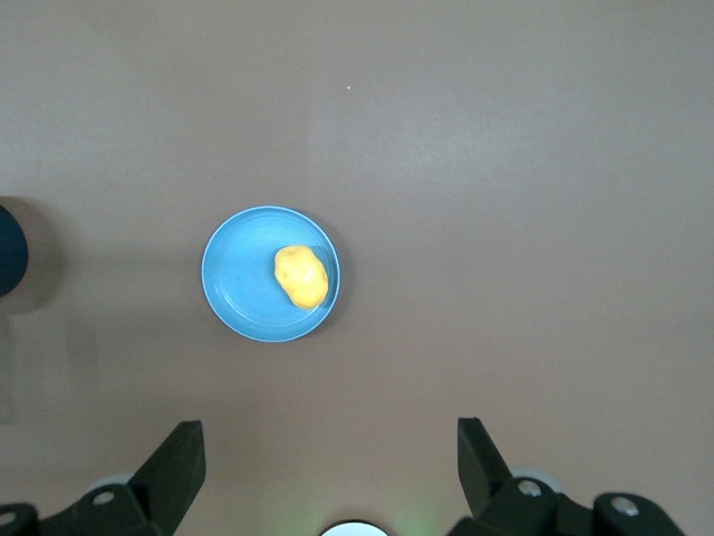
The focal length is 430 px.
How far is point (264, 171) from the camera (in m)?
0.619
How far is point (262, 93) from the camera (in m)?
0.600
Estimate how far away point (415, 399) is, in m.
0.680
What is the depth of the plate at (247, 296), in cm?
62.1
